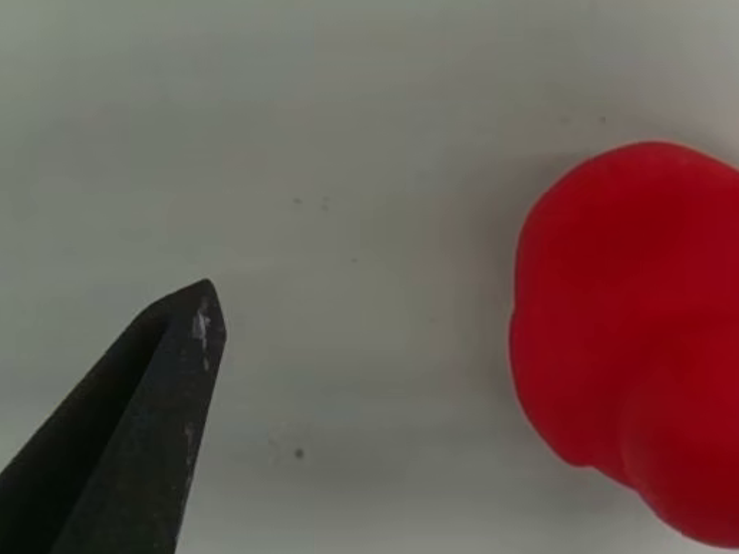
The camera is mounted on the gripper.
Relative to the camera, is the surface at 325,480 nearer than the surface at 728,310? no
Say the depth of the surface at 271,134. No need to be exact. 14 centimetres
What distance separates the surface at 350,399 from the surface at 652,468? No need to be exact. 6 centimetres
